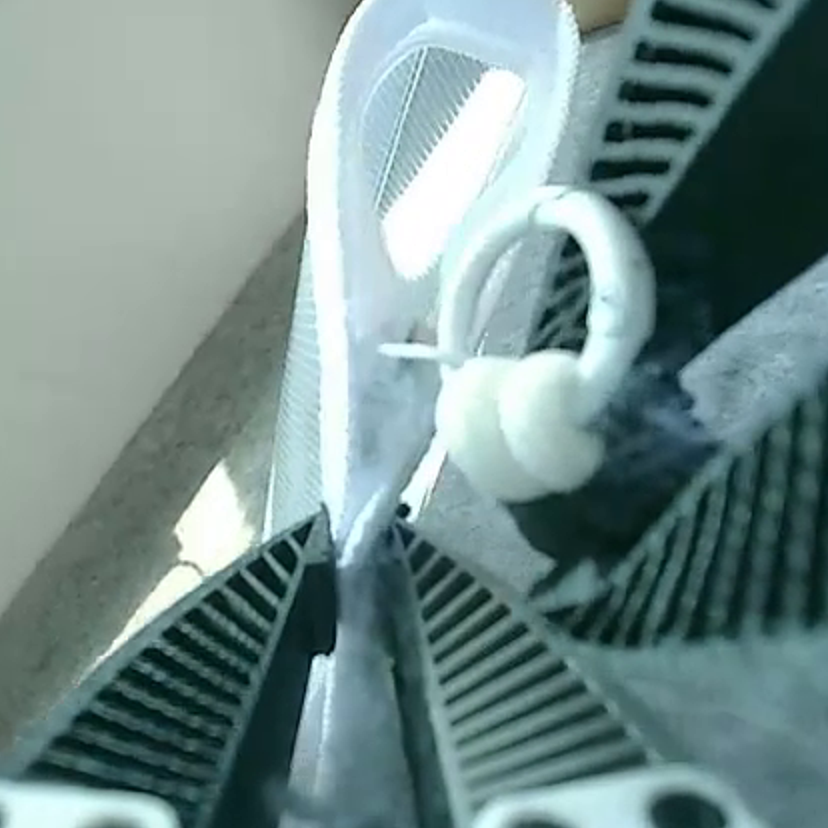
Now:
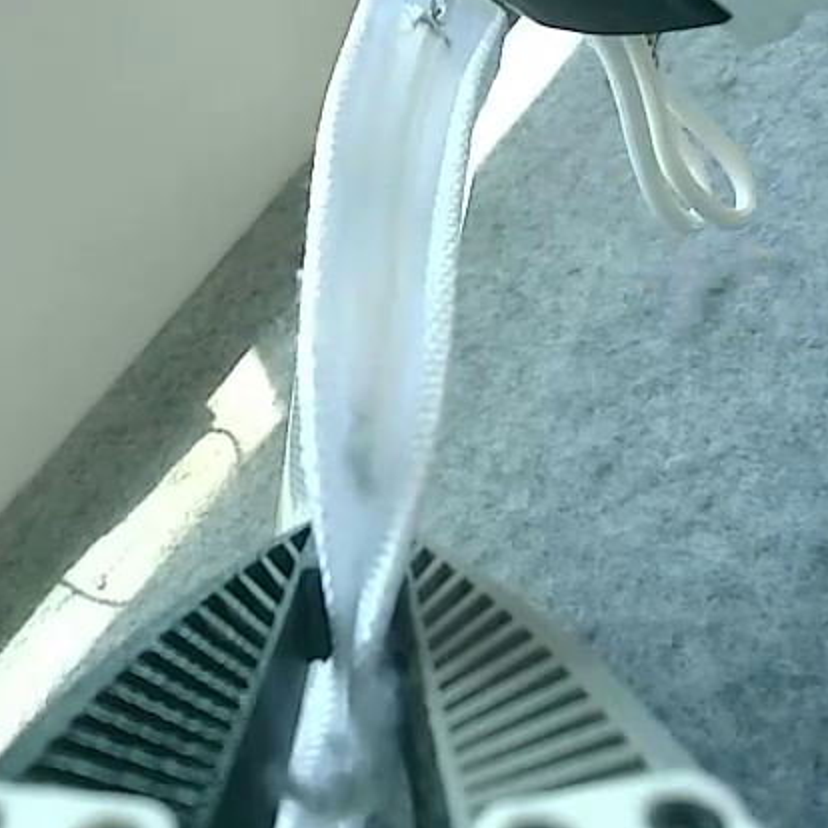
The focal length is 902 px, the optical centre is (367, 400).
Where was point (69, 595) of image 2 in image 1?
hidden
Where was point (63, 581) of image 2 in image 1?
hidden
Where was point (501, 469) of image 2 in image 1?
hidden
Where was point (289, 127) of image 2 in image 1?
[246, 217]
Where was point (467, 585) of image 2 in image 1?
on the gripper
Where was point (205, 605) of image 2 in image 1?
on the gripper
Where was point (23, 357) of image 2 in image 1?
out of view
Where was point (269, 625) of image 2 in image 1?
on the gripper
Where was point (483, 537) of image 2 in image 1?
hidden
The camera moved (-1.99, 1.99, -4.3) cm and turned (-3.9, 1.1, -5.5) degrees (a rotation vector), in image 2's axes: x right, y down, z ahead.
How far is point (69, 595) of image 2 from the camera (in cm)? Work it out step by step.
Same point in image 1: hidden, so can't triangulate
Depth ≈ 41.9 cm
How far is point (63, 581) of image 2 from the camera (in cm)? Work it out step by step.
Same point in image 1: hidden, so can't triangulate
Depth ≈ 42.9 cm
